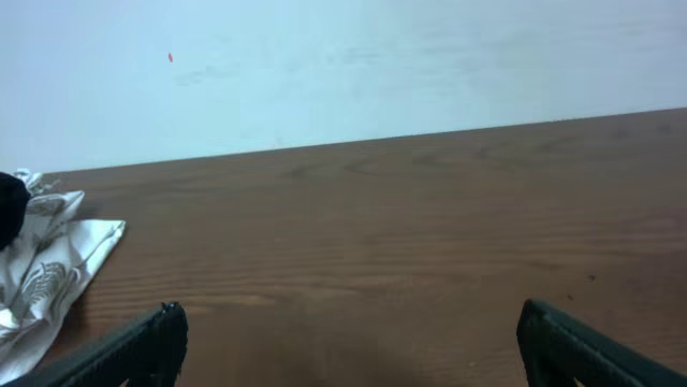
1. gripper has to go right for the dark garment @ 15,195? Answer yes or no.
No.
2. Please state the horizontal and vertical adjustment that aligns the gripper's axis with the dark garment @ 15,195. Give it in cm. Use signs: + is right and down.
[-30.2, 6.8]
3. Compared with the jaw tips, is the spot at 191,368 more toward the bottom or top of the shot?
Bottom.
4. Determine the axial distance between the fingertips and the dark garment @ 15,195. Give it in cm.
21.2
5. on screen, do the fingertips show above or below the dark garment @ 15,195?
Below.
